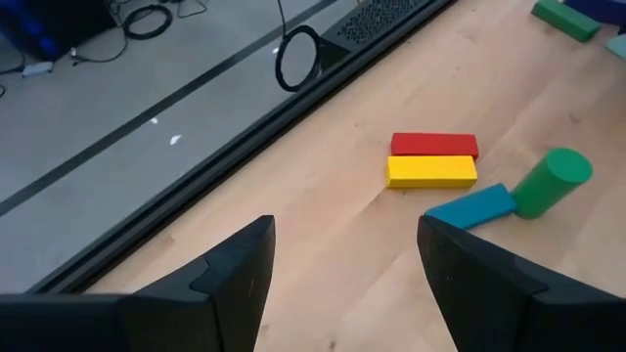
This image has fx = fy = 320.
Tell me whether the red bar @ (x=434, y=145) is left or right of the end effector.
Answer:
Right.
If the gripper were to line up with the yellow bar @ (x=431, y=171), would it shift left or right?
Answer:
Right.
my fingertips and the green cylinder @ (x=551, y=180): how far apart in cm?
Answer:
19.5 centimetres.
Is the gripper going to be short of the red bar @ (x=434, y=145) even after moving 8 centimetres in the direction it points?
Answer:
Yes.
how far ahead along the gripper direction is the yellow bar @ (x=431, y=171)
In cm, please.
Answer:
16.6 centimetres.
